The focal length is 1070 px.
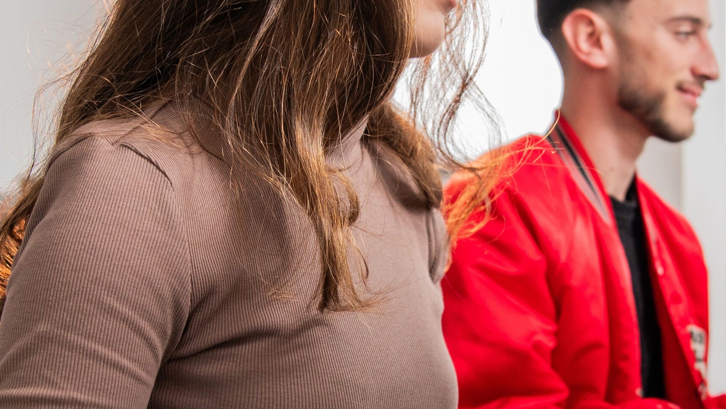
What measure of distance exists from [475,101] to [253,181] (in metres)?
0.49

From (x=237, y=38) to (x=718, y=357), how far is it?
252 centimetres

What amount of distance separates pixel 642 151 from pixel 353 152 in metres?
1.14

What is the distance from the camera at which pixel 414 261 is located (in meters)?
0.94

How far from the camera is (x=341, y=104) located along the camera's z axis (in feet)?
3.01

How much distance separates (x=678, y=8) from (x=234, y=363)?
56.0 inches

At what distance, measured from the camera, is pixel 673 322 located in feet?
5.59

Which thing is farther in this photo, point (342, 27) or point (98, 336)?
point (342, 27)

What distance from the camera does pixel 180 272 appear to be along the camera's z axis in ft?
2.18

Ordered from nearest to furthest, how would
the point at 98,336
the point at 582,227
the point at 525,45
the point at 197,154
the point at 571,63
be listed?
the point at 98,336 < the point at 197,154 < the point at 582,227 < the point at 571,63 < the point at 525,45

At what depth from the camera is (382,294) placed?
0.86 metres

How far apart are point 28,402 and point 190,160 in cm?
22

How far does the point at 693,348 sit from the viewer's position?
171cm

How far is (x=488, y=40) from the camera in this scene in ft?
3.90

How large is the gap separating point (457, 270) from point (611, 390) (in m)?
0.33

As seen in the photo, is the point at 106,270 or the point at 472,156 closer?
the point at 106,270

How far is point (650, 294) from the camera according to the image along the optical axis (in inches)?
70.3

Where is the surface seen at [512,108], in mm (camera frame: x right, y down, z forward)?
(668, -426, 4801)

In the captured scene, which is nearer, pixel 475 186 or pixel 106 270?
pixel 106 270

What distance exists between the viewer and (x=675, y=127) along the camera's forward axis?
1.88 m

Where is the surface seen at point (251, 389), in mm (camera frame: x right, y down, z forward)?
(-74, 123, 710)

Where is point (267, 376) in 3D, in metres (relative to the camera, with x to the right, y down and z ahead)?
(-0.06, 0.12, 0.72)

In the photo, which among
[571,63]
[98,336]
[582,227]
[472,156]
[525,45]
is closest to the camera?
[98,336]
